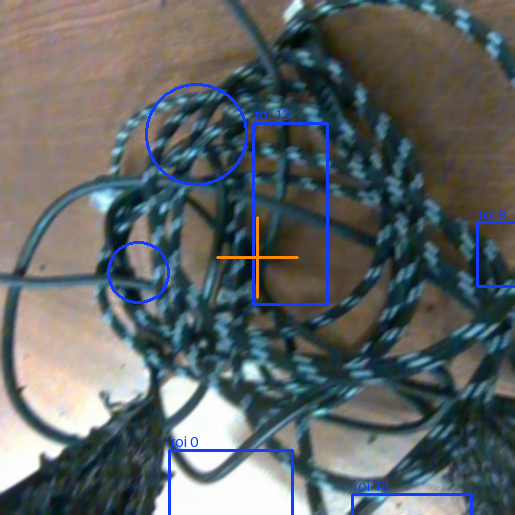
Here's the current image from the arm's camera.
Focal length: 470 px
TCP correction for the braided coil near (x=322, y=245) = right by 0.001m / up by 0.006m
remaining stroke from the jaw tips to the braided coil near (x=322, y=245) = 0.080m
